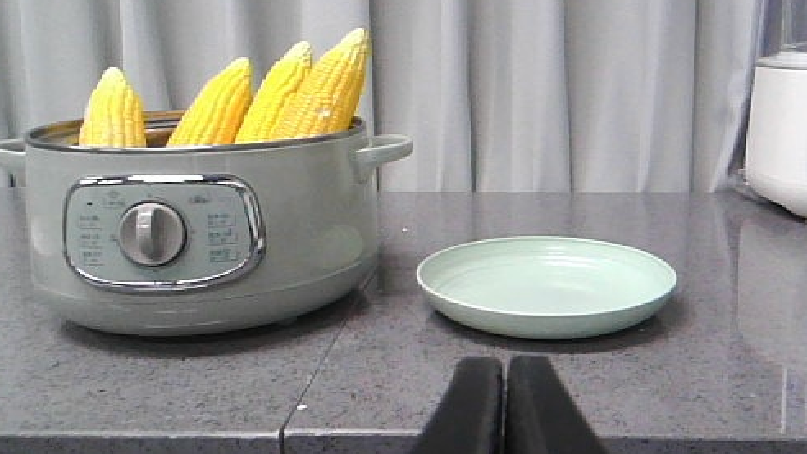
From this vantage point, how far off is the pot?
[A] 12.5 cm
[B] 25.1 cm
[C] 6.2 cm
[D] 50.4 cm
[D]
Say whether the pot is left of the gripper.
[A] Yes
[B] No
[A]
